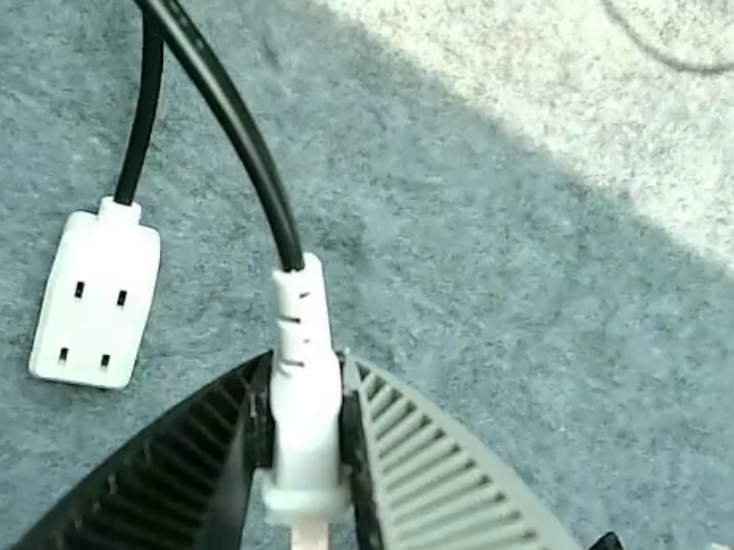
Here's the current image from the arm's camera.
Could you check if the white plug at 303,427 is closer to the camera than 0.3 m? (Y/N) Y
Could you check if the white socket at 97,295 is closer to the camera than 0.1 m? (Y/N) N
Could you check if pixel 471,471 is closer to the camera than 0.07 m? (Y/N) N
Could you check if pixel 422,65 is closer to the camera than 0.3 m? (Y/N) Y
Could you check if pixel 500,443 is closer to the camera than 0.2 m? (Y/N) N
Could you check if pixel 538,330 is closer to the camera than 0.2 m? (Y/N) N
